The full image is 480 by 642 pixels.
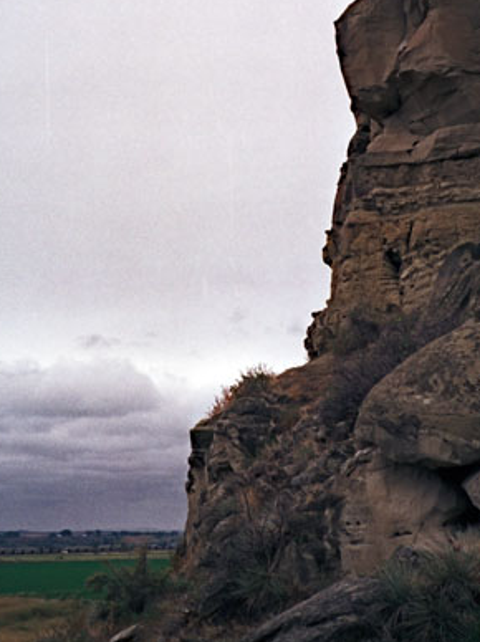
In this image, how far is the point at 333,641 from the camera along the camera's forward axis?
682 centimetres

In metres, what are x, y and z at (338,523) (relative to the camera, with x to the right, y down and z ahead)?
(1.33, 2.73, 10.73)

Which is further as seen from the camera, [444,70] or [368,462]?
[444,70]

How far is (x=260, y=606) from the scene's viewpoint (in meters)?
10.7

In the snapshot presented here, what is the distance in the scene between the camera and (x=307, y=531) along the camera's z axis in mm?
11194

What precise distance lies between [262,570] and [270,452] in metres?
4.04

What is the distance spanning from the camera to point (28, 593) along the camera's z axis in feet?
104

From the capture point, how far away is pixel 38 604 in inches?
1043

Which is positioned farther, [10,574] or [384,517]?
[10,574]

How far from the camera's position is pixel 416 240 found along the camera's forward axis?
63.1ft

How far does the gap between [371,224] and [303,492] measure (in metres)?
10.1

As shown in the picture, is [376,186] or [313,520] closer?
[313,520]

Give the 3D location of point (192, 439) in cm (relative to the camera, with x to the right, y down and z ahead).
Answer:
(-115, 291, 1966)

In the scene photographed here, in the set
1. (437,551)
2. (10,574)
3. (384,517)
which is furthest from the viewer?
(10,574)

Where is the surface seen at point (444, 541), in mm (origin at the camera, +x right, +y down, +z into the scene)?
(2188, 2359, 8473)

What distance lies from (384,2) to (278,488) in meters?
14.5

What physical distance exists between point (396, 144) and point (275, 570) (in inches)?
514

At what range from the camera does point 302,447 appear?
13.7 meters

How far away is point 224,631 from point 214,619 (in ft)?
1.41

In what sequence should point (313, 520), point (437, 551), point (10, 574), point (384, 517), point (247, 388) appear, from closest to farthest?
point (437, 551) → point (384, 517) → point (313, 520) → point (247, 388) → point (10, 574)

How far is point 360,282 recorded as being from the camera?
796 inches

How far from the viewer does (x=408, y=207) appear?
20.0 m

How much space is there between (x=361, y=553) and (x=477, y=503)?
1965 millimetres
